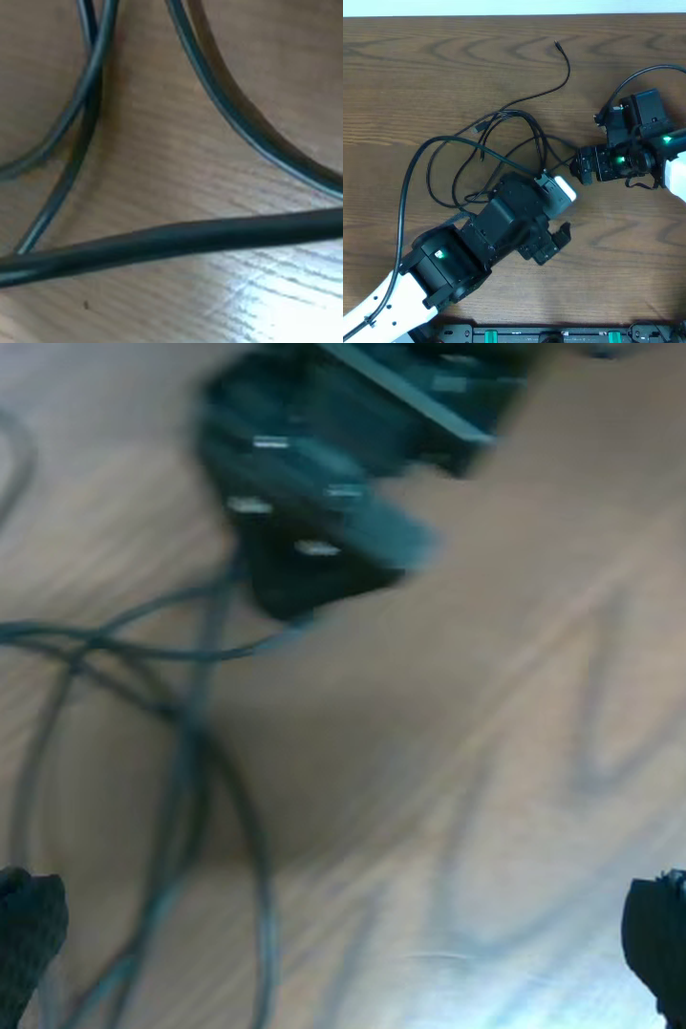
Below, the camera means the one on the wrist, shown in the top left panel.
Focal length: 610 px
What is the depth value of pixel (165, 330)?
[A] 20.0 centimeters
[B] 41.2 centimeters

A

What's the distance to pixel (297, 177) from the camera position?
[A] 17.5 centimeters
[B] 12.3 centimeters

A

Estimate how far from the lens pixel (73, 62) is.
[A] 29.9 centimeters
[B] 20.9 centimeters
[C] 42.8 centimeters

B

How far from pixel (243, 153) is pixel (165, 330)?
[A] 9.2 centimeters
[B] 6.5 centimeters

B

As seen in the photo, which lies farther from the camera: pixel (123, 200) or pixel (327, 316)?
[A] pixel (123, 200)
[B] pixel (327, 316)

A

